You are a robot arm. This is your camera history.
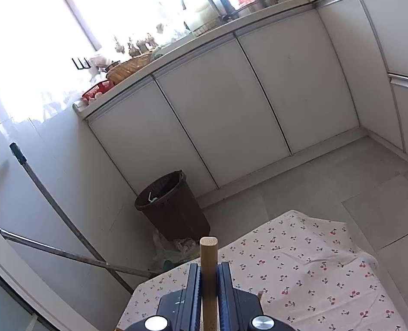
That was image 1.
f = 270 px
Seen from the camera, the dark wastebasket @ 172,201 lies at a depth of 105.9 cm.
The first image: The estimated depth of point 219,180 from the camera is 133.1 cm.
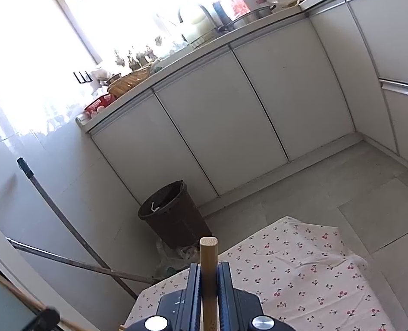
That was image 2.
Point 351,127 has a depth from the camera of 121.4 cm.
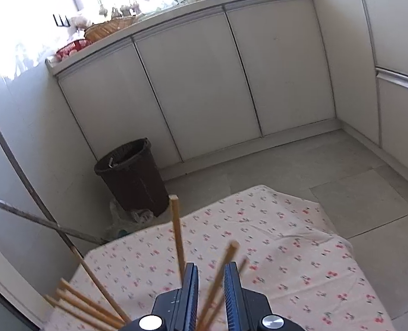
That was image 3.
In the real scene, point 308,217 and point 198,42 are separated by 86.4 cm, point to point.
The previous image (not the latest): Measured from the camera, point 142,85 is 117.2 cm away.
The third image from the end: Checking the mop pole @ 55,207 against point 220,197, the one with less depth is the mop pole @ 55,207.
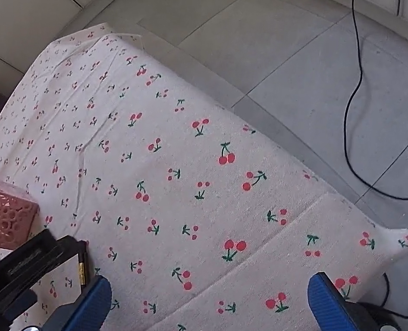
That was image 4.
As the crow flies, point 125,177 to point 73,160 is 8.8 cm.
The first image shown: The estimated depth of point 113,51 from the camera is 162.6 cm.
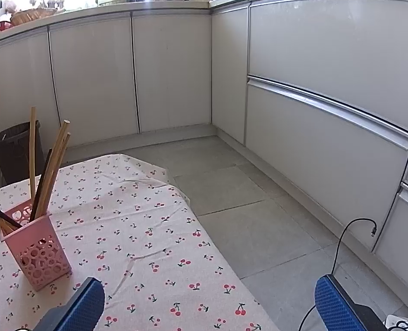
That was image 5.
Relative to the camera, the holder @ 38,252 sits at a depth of 28.4 cm.
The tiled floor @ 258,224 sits 82.8 cm from the camera.
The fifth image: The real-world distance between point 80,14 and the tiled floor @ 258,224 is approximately 119.5 cm.
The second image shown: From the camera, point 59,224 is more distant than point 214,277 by 69.7 cm.
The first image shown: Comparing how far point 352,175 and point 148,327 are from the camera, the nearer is point 148,327.
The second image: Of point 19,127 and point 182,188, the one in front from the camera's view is point 19,127.
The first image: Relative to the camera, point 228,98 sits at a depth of 116.6 cm.
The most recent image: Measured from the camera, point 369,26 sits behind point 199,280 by 14.8 cm.
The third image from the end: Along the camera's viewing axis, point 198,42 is 105.0 cm out.
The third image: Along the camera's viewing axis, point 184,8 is 97.2 cm out.
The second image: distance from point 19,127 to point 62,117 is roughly 31.6 cm
